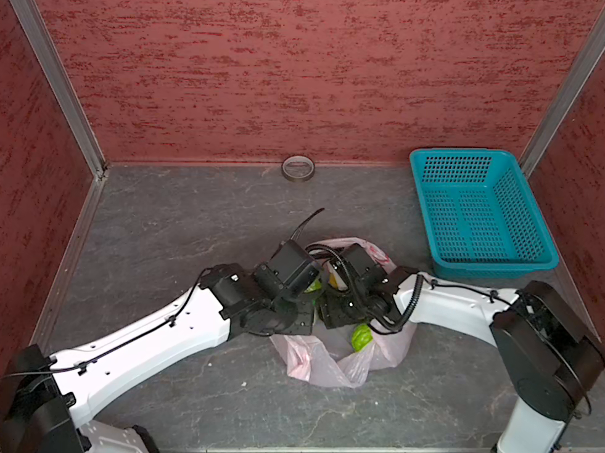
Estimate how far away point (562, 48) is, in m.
1.008
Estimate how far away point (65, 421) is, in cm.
39.5
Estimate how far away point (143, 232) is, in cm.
109.7
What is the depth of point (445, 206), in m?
1.154
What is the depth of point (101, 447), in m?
0.525
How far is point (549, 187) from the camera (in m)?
1.181
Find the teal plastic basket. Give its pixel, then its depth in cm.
(483, 218), 113.0 cm
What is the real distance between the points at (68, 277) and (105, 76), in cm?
48.0
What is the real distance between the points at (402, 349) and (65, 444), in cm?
56.3
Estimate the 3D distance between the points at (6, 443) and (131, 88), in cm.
83.7
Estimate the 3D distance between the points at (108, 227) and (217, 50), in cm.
50.3
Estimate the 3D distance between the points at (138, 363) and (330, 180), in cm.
83.2
